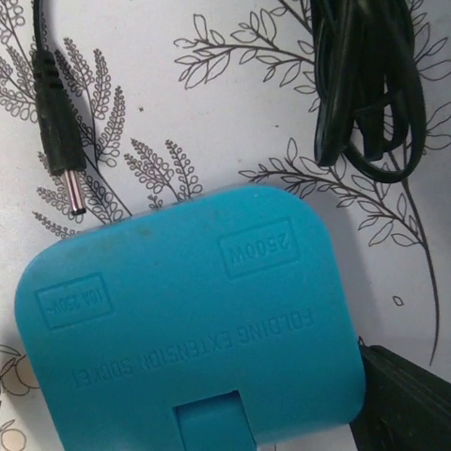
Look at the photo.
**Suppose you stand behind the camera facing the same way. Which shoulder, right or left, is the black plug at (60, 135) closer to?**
left

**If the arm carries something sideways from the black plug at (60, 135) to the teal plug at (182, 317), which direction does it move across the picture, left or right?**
right

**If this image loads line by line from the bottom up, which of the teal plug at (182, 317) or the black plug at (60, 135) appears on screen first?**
the teal plug

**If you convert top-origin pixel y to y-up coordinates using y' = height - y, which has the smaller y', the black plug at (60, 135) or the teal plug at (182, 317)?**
the teal plug

